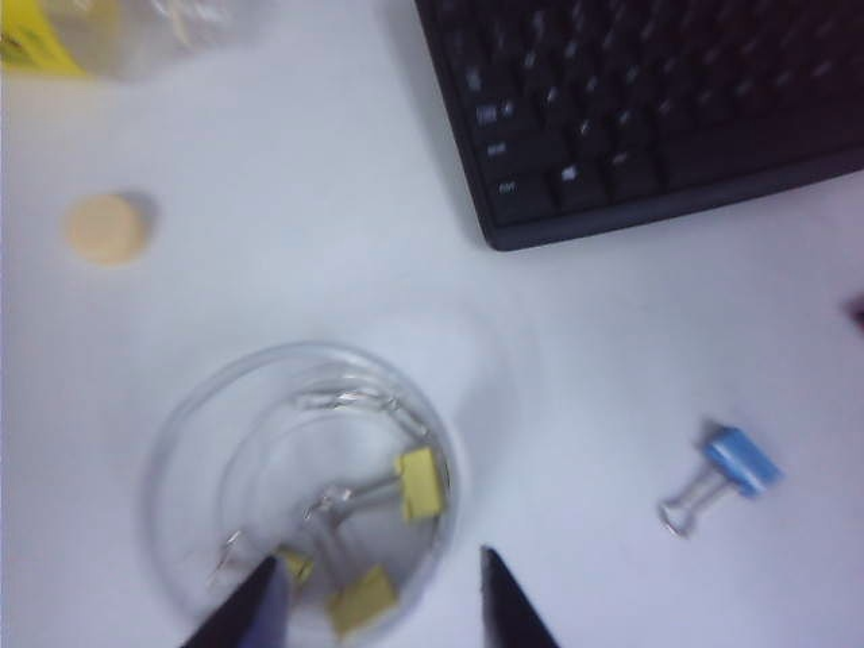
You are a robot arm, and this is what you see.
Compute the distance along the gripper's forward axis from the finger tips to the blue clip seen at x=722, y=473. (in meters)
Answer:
0.127 m
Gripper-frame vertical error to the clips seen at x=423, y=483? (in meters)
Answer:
0.094 m down
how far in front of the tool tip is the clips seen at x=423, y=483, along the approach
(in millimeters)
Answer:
118 mm
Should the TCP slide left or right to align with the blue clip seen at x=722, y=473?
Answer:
right
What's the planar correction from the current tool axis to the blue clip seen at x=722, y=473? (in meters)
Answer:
0.122 m to the right, 0.095 m down
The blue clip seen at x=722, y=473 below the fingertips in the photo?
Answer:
no
